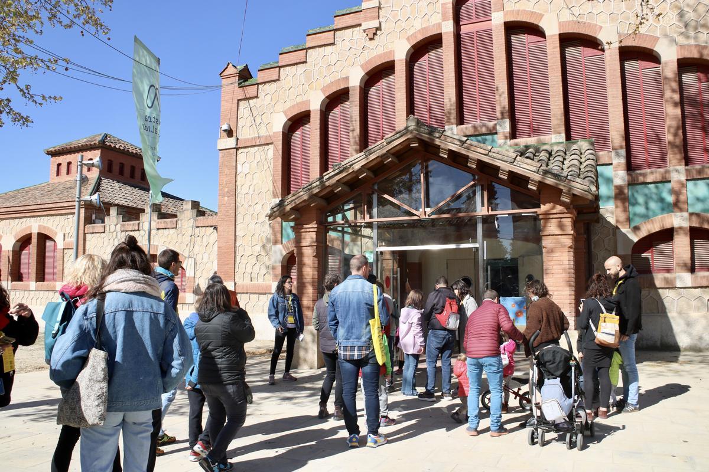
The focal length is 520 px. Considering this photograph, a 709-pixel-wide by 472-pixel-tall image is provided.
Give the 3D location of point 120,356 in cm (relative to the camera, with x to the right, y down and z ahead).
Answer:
(-152, 78, 339)

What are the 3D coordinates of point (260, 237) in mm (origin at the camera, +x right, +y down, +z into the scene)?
(-2976, 47, 16531)

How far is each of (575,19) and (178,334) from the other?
13643 millimetres

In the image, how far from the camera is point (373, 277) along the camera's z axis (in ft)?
25.8

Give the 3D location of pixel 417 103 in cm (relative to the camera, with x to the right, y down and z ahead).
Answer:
(183, -386, 1512)

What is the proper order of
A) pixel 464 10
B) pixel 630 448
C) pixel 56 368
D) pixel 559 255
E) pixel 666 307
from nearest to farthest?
pixel 56 368
pixel 630 448
pixel 559 255
pixel 666 307
pixel 464 10

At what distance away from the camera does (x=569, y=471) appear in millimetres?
4930

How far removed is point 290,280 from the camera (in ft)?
31.7

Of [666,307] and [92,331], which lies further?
[666,307]

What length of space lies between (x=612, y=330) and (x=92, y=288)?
5.72 meters

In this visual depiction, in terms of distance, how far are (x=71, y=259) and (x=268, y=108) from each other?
12008mm

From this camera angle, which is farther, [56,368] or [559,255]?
[559,255]

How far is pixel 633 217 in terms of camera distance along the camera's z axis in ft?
41.9

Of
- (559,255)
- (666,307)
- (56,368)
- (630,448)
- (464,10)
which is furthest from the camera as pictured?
(464,10)

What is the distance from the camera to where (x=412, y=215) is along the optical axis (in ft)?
36.8

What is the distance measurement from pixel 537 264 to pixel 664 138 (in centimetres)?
548

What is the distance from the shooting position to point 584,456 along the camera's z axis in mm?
5328

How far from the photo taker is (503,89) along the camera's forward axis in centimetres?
1389

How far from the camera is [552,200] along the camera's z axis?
32.5 ft

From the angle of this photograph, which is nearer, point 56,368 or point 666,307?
point 56,368

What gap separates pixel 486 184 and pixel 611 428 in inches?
218

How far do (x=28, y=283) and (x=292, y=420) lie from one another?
2103 cm

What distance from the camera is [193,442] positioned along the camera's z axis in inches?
221
